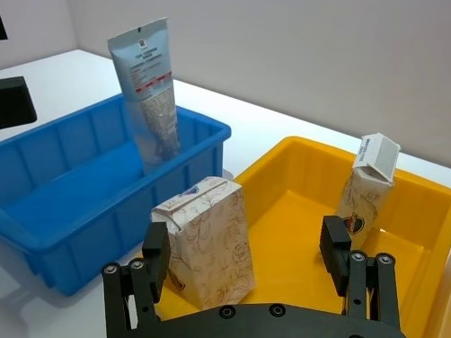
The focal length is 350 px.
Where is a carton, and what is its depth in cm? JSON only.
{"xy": [368, 186], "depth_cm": 26.2}
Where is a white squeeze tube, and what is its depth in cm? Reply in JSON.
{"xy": [138, 51], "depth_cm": 29.5}
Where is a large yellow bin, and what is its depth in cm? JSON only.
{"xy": [295, 184], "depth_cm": 39.5}
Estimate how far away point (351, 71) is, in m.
0.433
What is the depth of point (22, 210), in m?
0.382
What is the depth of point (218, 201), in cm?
22.0
